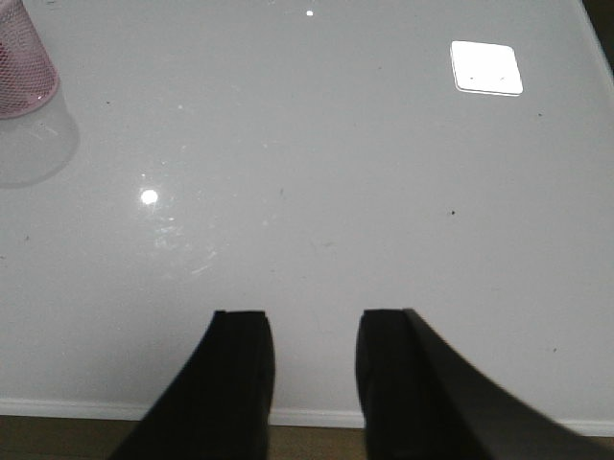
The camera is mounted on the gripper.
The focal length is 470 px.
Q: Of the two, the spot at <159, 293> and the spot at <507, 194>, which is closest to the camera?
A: spot at <159, 293>
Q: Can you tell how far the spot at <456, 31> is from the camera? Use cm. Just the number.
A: 53.6
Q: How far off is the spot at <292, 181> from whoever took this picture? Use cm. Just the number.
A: 41.6
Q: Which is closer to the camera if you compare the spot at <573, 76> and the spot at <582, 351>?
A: spot at <582, 351>
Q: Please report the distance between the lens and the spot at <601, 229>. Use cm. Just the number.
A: 42.0
